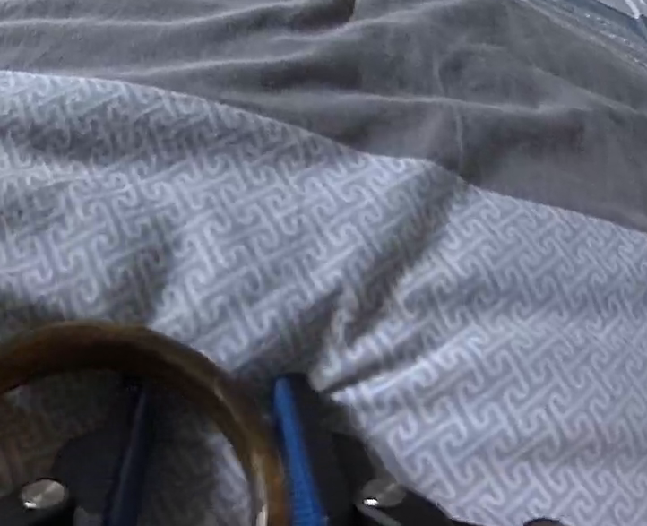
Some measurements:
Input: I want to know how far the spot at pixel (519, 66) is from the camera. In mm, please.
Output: 210 millimeters
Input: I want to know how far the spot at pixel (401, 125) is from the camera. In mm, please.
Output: 161 millimeters
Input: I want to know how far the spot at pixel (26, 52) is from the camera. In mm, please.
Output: 143 millimeters
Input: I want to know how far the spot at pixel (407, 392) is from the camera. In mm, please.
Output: 108 millimeters
